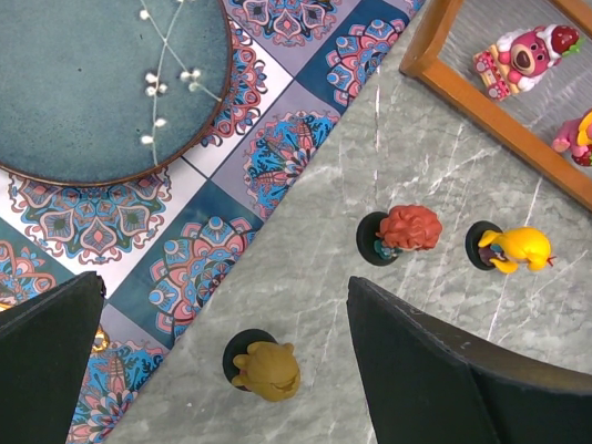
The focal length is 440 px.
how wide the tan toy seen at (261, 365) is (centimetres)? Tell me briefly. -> 4.1 cm
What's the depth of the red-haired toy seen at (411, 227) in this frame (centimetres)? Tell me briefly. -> The depth is 32.4 cm.
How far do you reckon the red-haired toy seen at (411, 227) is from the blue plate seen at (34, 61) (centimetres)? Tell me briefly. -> Somewhere around 29.4 cm.
